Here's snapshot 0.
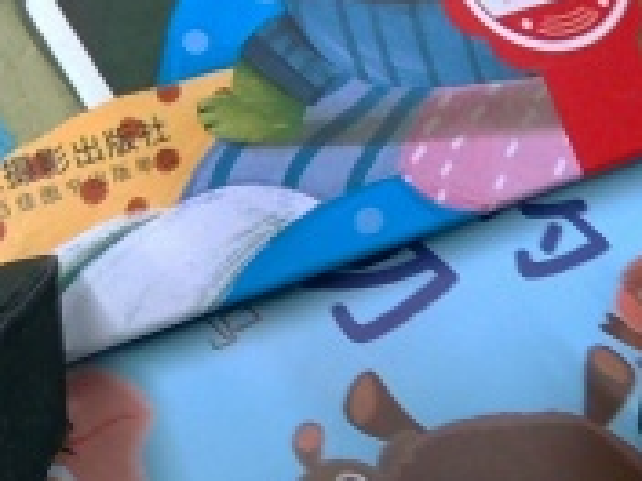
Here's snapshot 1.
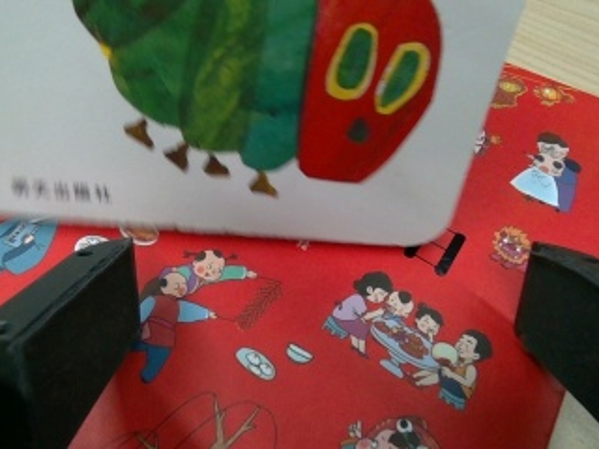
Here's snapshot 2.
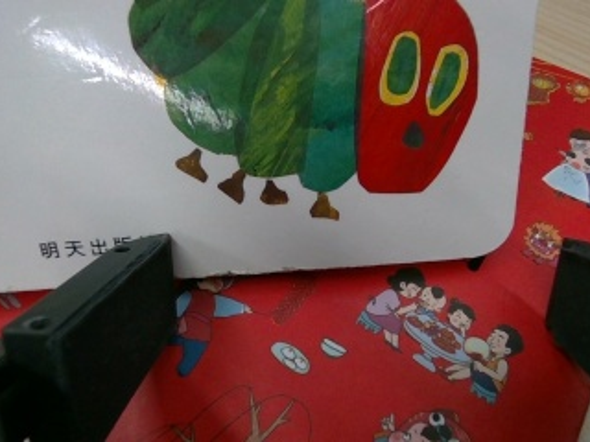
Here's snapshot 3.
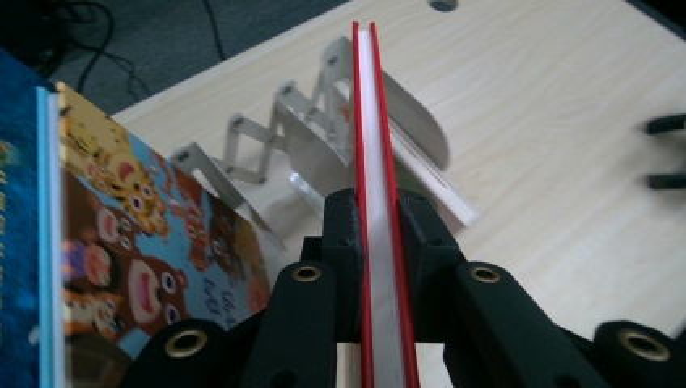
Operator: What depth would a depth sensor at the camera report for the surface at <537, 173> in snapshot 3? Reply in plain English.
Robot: The estimated depth of the surface at <537, 173> in snapshot 3 from the camera is 441 millimeters.
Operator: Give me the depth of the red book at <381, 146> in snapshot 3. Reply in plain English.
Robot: The z-distance from the camera to the red book at <381, 146> in snapshot 3 is 122 millimeters.
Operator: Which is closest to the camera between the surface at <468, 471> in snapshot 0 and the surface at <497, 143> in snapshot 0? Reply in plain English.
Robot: Of the surface at <497, 143> in snapshot 0 and the surface at <468, 471> in snapshot 0, the one nearer the lens is the surface at <468, 471> in snapshot 0.
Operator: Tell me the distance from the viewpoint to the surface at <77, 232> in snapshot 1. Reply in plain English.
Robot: The distance from the camera to the surface at <77, 232> in snapshot 1 is 107 millimeters.
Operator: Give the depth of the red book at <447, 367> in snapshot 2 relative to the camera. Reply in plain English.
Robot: Looking through the camera, the red book at <447, 367> in snapshot 2 is about 88 millimeters away.
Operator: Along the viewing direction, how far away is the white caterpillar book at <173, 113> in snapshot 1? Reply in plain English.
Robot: The white caterpillar book at <173, 113> in snapshot 1 appears at a camera distance of 88 millimeters.
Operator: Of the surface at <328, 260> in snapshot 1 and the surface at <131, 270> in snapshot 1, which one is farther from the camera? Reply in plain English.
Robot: Between the surface at <328, 260> in snapshot 1 and the surface at <131, 270> in snapshot 1, the one that lies farther from the camera is the surface at <328, 260> in snapshot 1.
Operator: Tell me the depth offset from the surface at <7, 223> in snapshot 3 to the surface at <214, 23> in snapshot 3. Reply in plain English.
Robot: Along the optical axis, the surface at <214, 23> in snapshot 3 is offset behind the surface at <7, 223> in snapshot 3 by 1310 millimeters.
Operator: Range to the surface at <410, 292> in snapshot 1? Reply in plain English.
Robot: Looking through the camera, the surface at <410, 292> in snapshot 1 is about 101 millimeters away.
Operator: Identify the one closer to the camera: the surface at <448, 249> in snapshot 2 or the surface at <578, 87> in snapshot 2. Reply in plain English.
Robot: Comparing the surface at <448, 249> in snapshot 2 with the surface at <578, 87> in snapshot 2, the nearer to the camera is the surface at <448, 249> in snapshot 2.
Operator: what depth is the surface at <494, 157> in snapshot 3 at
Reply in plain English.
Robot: The estimated depth of the surface at <494, 157> in snapshot 3 from the camera is 449 millimeters.
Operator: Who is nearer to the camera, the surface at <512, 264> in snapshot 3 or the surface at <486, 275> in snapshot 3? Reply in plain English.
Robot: Between the surface at <512, 264> in snapshot 3 and the surface at <486, 275> in snapshot 3, the lens is nearest to the surface at <486, 275> in snapshot 3.
